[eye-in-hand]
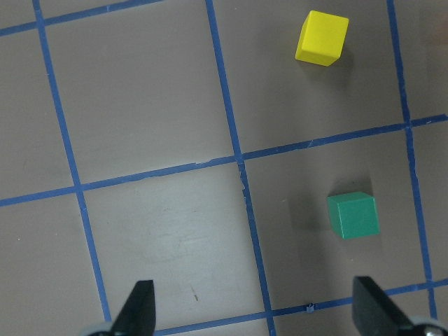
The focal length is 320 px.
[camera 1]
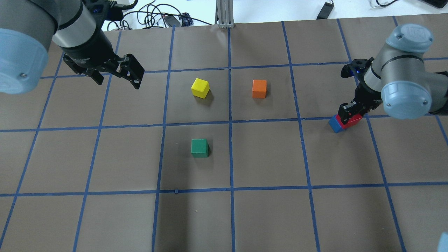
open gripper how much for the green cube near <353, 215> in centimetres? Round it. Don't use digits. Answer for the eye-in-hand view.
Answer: six centimetres
